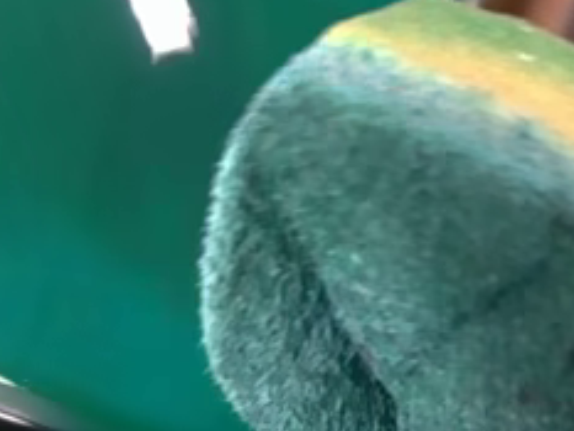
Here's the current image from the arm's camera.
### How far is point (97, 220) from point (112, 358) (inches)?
2.0 inches

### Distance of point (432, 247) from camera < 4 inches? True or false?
true

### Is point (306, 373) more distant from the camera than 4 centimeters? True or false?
true

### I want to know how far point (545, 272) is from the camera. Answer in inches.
2.5 inches

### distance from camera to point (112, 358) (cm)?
31.0 centimeters

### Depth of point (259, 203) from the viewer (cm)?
7.6 centimeters

